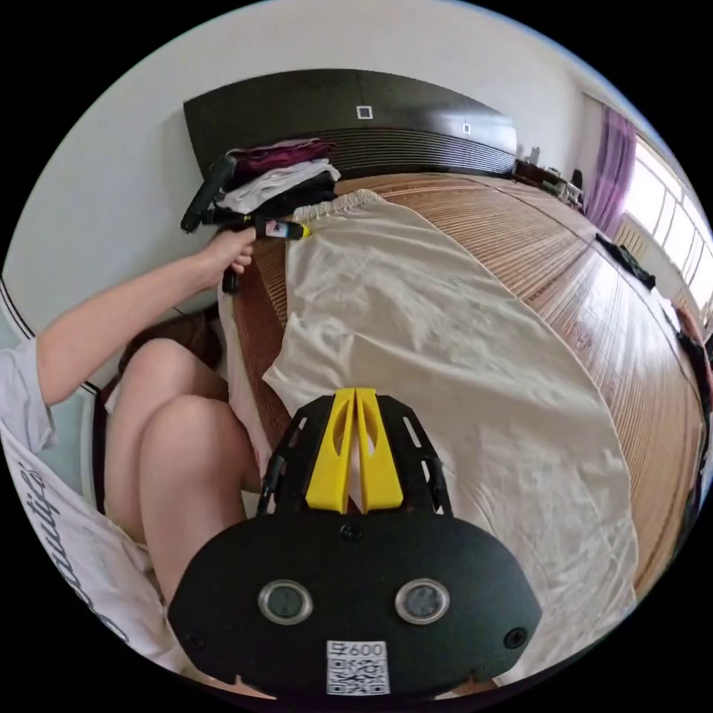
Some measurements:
How much extra distance from the camera does the spot at pixel (209, 334) have compared with the spot at pixel (261, 339)? Use cm. Use a full sentence.
Answer:
The range offset of the spot at pixel (209, 334) beyond the spot at pixel (261, 339) is 123.0 centimetres.
How far into the scene is the spot at pixel (503, 214), counting from the camera? Use cm. Use a full sentence.
Answer:
From the lens, the spot at pixel (503, 214) is about 74.1 centimetres away.
Is the distance from the camera to the spot at pixel (504, 501) smaller than the distance from the camera to the spot at pixel (499, 312)? (Y/N)
Answer:
Y.
How much more distant from the viewpoint is the spot at pixel (278, 279) than the spot at pixel (290, 330)? Use cm. Use a full sentence.
Answer:
The camera's distance to the spot at pixel (278, 279) is greater than its distance to the spot at pixel (290, 330) by 14.2 centimetres.
Checking: how far is the spot at pixel (261, 339) from the spot at pixel (504, 501)? Use cm. Use a full sentence.
Answer:
A string stretched from the spot at pixel (261, 339) to the spot at pixel (504, 501) would measure 55.7 centimetres.
